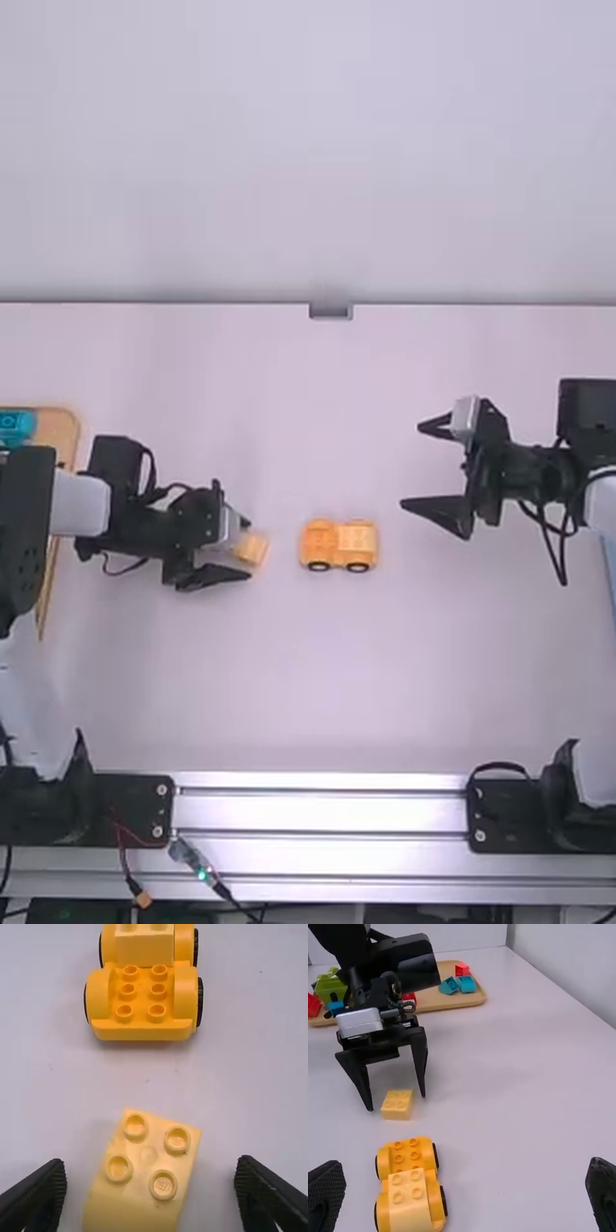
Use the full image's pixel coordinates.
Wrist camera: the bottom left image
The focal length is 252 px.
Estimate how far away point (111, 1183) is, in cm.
8.7
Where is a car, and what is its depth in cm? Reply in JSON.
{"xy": [144, 1029], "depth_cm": 12.3}
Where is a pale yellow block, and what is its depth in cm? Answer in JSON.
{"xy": [149, 1164], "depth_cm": 8.9}
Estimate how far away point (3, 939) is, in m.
0.21
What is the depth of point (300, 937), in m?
0.19
